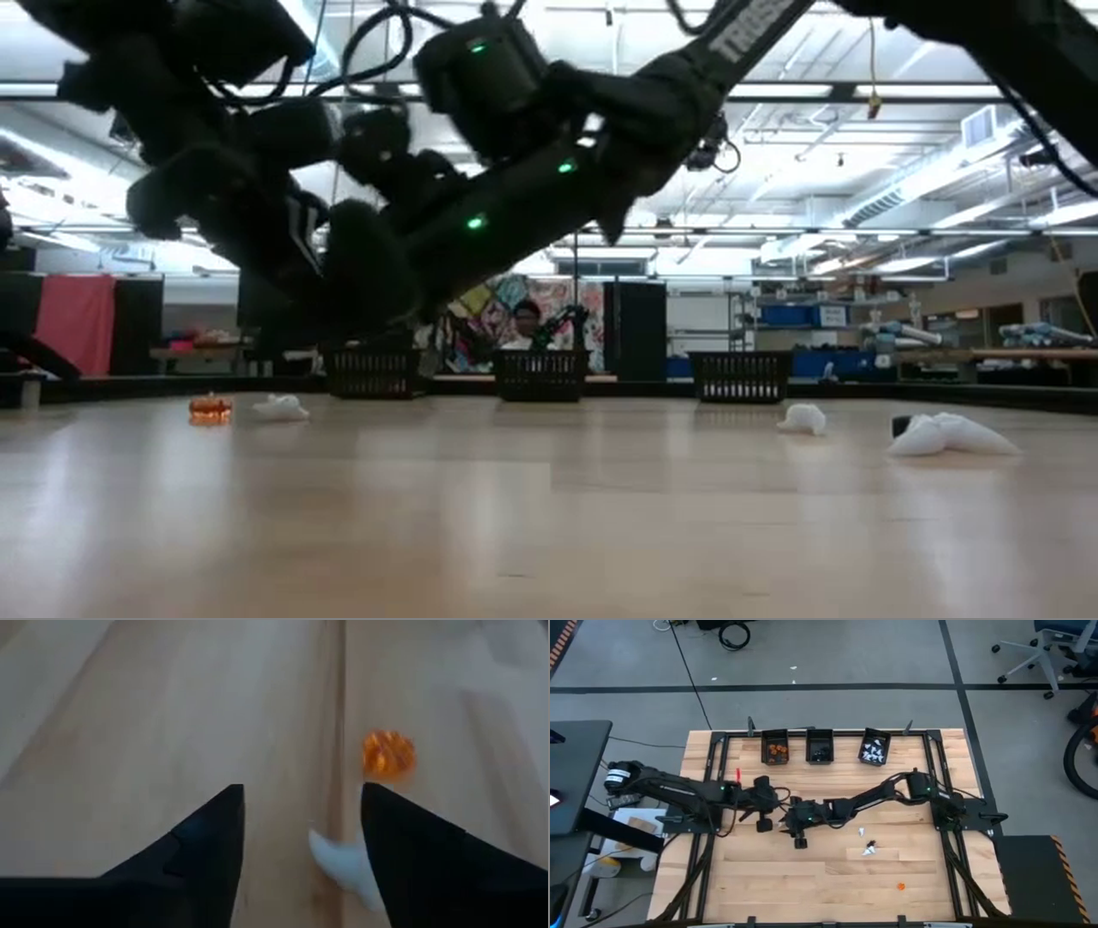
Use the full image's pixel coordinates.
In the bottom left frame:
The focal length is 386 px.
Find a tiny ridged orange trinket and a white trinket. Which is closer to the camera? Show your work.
Tiny ridged orange trinket: pixel (390, 751), depth ~ 17.1 cm
White trinket: pixel (338, 856), depth ~ 13.8 cm
Compare the depths: 13.8 < 17.1
Closer to the camera: white trinket
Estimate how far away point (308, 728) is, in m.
0.186
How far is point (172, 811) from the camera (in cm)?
15.2
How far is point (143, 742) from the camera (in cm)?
17.1
